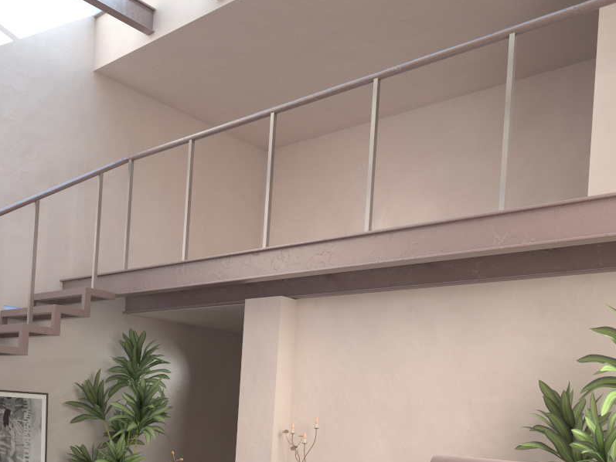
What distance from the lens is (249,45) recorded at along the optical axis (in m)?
6.65

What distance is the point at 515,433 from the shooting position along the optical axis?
4.13m

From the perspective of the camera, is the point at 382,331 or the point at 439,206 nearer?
the point at 382,331

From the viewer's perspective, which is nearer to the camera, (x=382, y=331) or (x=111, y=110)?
(x=382, y=331)

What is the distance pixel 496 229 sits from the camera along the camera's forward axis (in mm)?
3808

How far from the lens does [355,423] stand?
16.2 ft

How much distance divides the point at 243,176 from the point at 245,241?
2.44ft

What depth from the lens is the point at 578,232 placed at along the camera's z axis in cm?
351

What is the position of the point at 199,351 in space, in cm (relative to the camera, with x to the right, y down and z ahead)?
(-121, 131, 771)

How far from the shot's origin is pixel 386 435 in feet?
15.5

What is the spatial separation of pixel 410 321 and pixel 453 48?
1.69 metres

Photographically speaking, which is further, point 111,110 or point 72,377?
point 111,110

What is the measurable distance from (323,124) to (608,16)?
386cm

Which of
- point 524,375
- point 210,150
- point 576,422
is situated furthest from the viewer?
point 210,150

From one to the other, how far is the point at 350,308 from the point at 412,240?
1.22 metres

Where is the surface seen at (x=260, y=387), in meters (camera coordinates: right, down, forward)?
(-0.37, 1.20, 5.38)

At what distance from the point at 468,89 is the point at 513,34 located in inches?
123

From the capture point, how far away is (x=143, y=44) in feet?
22.2

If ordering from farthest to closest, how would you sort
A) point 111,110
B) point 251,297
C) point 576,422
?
point 111,110 > point 251,297 > point 576,422

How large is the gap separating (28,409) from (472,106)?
16.3 feet

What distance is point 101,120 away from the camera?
23.8 feet

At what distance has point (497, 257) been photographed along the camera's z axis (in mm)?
4527

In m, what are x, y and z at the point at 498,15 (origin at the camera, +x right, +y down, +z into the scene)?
(1.45, -1.58, 5.98)
